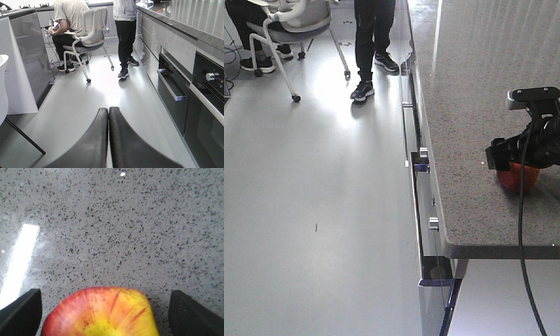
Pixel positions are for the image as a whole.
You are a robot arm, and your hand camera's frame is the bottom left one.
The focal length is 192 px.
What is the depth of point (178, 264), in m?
0.17
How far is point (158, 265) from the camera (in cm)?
16.5
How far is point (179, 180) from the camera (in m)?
0.18
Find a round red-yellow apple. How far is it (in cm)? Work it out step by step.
Location: (101, 328)
Edges: (45, 321), (154, 321)
Apparent span = 154 − 45 = 109 px
Physical span ≈ 5.5 cm
Depth = focal length × physical span ÷ apparent span = 192 × 5.5 ÷ 109 = 9.7 cm
